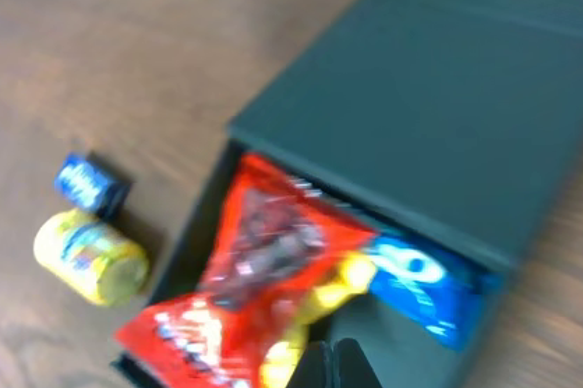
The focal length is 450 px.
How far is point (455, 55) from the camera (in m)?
0.309
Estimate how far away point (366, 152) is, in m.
0.271
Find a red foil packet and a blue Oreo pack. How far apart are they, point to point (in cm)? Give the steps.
Red foil packet: pixel (201, 337), depth ≈ 27.9 cm
Blue Oreo pack: pixel (428, 281), depth ≈ 27.5 cm
Gap in the image plane ≈ 14.4 cm
Depth gap = 27.9 − 27.5 = 0.4 cm
Distance = √(gap in the image plane² + depth gap²) = √(14.4² + 0.4²) = 14.4 cm
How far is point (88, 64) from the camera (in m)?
0.504
